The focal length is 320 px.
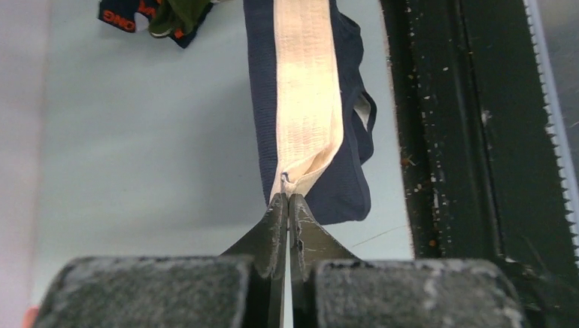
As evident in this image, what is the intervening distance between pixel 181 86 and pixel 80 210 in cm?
30.3

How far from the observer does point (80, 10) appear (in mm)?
667

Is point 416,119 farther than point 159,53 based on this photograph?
No

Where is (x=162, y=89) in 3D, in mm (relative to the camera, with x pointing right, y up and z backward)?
(-215, 127, -548)

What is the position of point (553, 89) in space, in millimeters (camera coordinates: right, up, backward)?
(271, 77, -325)

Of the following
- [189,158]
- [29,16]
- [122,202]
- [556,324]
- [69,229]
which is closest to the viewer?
[556,324]

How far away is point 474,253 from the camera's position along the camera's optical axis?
33.7cm

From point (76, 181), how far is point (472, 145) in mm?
657

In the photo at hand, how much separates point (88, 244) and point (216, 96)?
35.6 cm

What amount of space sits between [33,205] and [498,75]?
0.82 meters

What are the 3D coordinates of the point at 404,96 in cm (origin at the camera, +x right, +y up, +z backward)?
(14.0, 8.2, -39.2)

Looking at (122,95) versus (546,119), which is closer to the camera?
(546,119)

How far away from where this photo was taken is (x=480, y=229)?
1.107ft

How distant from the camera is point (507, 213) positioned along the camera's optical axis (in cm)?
32.8

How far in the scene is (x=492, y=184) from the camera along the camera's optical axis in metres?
0.34

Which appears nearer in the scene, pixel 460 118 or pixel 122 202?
pixel 460 118

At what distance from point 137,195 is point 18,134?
31.7 centimetres

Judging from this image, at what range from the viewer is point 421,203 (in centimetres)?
37.1

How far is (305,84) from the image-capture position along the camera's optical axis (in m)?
0.16

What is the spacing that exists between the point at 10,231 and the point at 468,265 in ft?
2.62

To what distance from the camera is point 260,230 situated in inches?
3.85

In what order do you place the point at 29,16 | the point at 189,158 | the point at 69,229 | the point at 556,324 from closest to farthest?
the point at 556,324 < the point at 189,158 < the point at 69,229 < the point at 29,16

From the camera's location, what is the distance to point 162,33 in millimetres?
522
